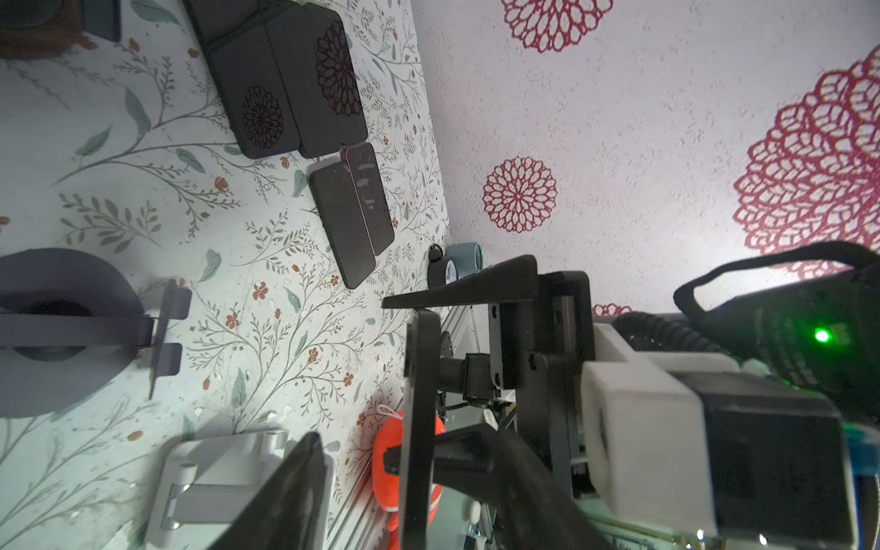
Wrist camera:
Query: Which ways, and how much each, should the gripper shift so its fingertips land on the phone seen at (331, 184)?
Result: left: 9.6 cm; up: 0.9 cm; forward: 32.5 cm
